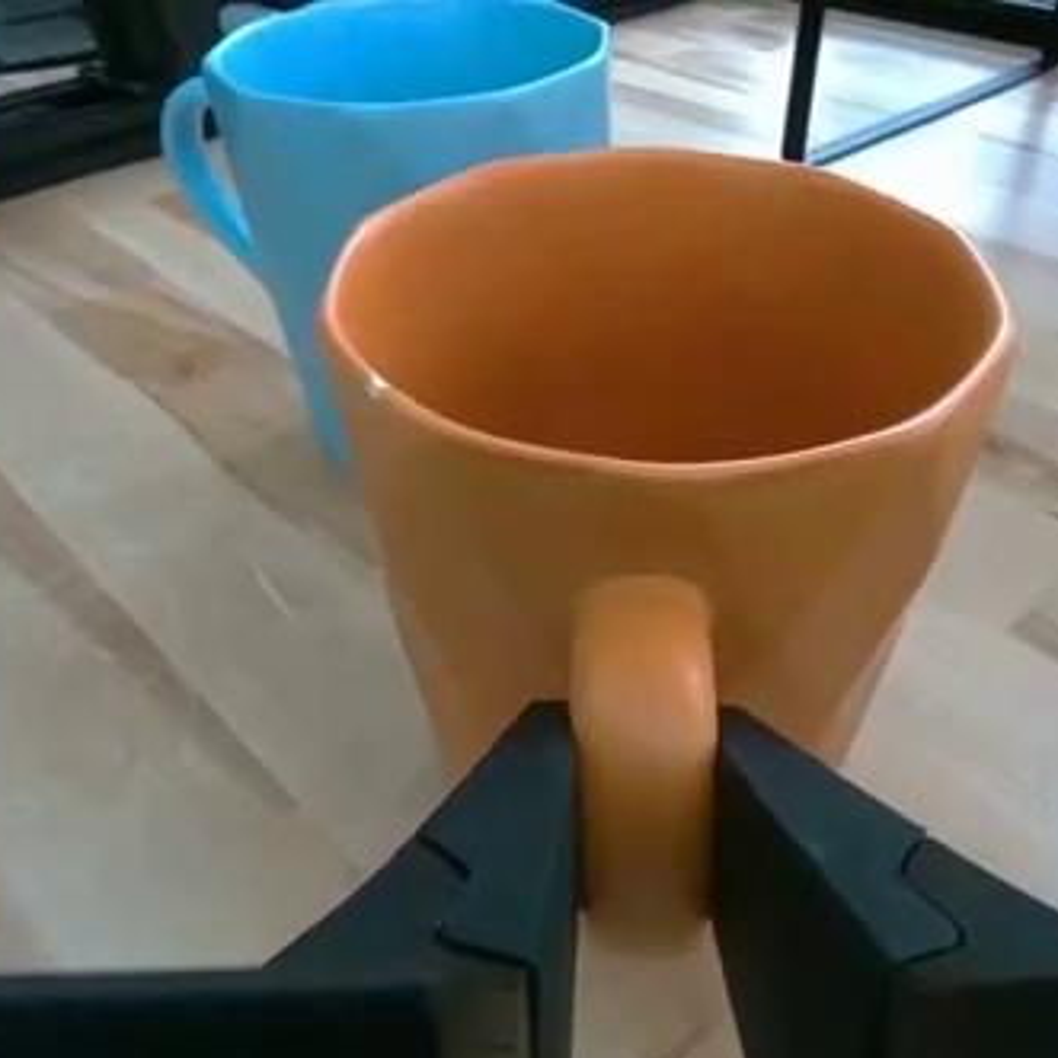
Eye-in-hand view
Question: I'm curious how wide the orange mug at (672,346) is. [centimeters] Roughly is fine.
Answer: The true width of the orange mug at (672,346) is 7 centimeters.

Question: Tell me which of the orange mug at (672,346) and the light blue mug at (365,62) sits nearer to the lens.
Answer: Between the orange mug at (672,346) and the light blue mug at (365,62), the one that comes first in depth is the orange mug.

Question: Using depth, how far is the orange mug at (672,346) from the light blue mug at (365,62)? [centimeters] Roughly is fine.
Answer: The distance separating the orange mug at (672,346) and the light blue mug at (365,62) is roughly 14 centimeters.

